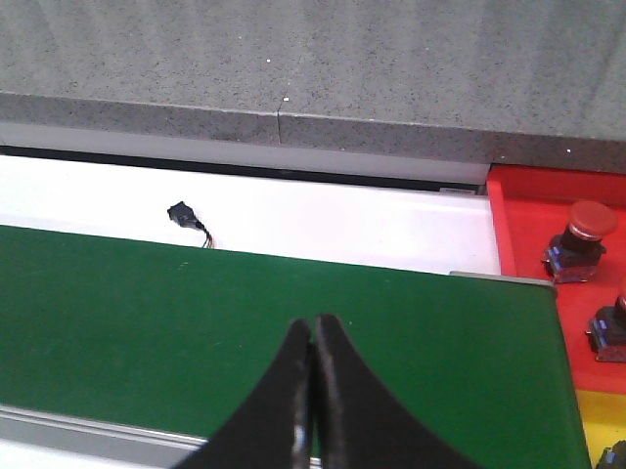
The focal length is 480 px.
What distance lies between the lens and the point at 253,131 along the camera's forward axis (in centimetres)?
50.9

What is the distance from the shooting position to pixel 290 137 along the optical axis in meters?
0.506

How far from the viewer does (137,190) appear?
0.557m

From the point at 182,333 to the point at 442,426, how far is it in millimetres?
184

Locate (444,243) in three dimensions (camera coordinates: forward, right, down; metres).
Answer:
(0.489, 0.137, 0.021)

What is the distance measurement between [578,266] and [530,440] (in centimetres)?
20.0

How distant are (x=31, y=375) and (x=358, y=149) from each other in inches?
13.66

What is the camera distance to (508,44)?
23.07 inches

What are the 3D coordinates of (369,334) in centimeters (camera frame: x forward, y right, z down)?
(34.0, 4.2, 7.9)

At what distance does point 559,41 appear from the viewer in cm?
58.9

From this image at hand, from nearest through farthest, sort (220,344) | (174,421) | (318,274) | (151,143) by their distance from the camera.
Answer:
(174,421)
(220,344)
(318,274)
(151,143)

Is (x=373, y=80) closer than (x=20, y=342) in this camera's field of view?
No

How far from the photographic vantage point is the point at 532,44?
585mm

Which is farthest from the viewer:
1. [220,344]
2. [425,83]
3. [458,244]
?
[425,83]

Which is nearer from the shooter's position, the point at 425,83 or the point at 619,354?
the point at 619,354

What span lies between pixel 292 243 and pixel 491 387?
24.1cm

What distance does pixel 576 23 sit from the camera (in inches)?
24.56

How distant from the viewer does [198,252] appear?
0.394 meters

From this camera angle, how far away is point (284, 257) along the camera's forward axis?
1.278ft

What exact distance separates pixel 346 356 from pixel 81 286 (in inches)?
13.28

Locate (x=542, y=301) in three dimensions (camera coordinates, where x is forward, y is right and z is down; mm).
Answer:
(358, 171, 58)

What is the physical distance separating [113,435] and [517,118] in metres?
0.438

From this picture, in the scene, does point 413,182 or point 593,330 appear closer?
point 593,330
